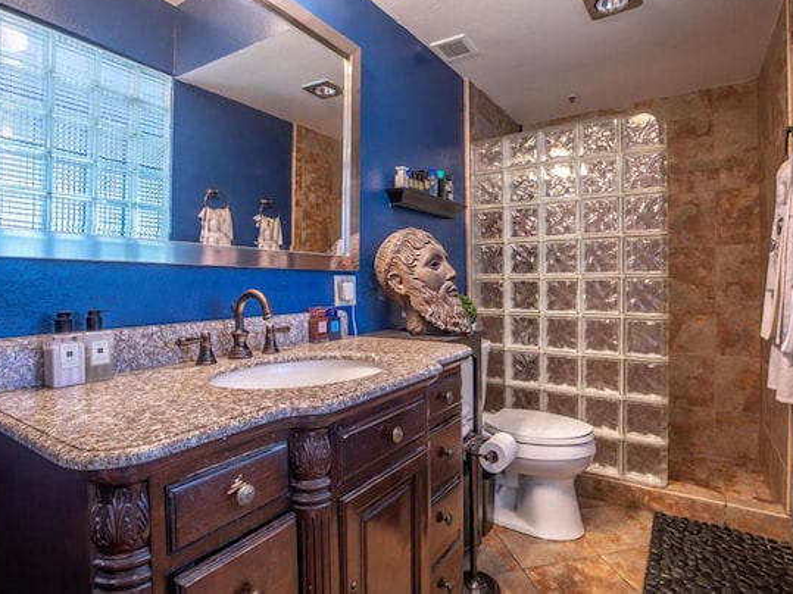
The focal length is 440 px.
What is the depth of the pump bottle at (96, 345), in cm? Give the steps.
Edges: (96, 309), (101, 380)
Actual size ≈ 14.8 cm
Apparent size = √((101 - 96)² + (380 - 309)²) = 71 px
Depth = focal length × actual size / apparent size = 440 × 14.8 / 71 = 91.7 cm
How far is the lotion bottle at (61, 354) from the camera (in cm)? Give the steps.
Edges: (61, 311), (63, 388)
Actual size ≈ 15.2 cm
Apparent size = √((63 - 61)² + (388 - 311)²) = 77 px
Depth = focal length × actual size / apparent size = 440 × 15.2 / 77 = 86.9 cm
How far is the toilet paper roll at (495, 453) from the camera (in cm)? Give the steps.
Edges: (498, 432), (498, 474)
Actual size ≈ 15.5 cm
Apparent size = 474 - 432 = 42 px
Depth = focal length × actual size / apparent size = 440 × 15.5 / 42 = 162.4 cm
